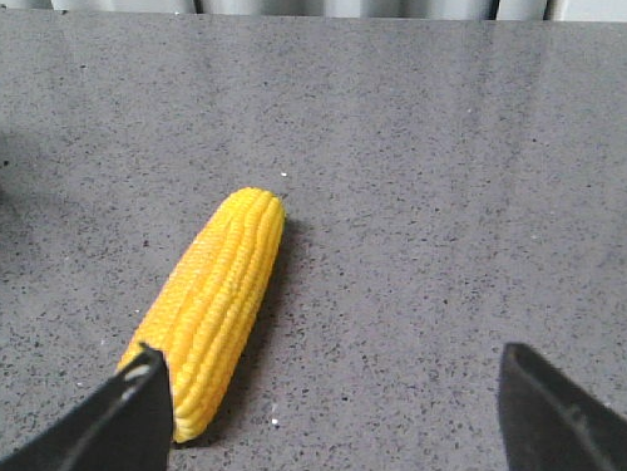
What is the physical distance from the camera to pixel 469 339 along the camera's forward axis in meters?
0.34

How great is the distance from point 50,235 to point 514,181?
319 millimetres

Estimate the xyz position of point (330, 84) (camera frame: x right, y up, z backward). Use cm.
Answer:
(1.5, 13.2, -53.4)

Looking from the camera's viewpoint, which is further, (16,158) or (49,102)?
(49,102)

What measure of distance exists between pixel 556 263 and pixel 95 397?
1.099 feet

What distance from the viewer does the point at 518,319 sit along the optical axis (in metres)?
0.35

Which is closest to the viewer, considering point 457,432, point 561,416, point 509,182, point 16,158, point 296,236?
point 561,416

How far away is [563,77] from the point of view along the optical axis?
0.53 metres

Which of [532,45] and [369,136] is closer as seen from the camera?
[369,136]

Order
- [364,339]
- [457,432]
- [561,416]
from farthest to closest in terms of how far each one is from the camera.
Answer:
[364,339]
[457,432]
[561,416]

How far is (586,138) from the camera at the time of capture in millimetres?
467

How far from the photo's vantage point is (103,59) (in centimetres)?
57.5

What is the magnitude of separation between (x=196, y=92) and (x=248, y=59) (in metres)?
0.07

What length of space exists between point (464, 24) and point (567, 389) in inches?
22.52

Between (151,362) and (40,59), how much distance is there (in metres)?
0.55

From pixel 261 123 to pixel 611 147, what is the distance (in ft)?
0.89

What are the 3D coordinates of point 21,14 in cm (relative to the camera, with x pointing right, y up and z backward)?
(-30.1, 22.9, -64.6)

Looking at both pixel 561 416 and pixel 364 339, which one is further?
pixel 364 339

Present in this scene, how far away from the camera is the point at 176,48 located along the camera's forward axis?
0.59 metres

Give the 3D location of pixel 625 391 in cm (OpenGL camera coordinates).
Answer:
(16.0, -8.0, -31.4)

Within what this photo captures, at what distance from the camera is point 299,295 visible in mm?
367

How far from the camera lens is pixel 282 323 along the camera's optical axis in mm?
353

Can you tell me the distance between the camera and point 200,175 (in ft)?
1.48
